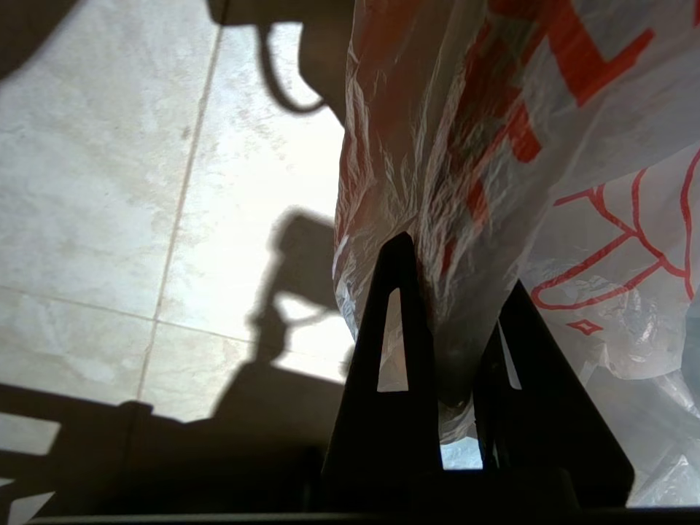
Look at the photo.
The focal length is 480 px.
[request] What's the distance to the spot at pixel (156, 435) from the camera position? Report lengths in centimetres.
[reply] 57.6
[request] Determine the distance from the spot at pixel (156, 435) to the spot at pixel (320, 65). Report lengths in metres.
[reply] 0.462
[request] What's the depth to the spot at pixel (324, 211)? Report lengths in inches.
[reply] 15.9
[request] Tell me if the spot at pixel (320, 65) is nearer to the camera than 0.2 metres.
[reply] no
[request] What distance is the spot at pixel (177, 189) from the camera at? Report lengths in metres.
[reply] 0.388
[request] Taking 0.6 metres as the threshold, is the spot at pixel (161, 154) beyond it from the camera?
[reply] no
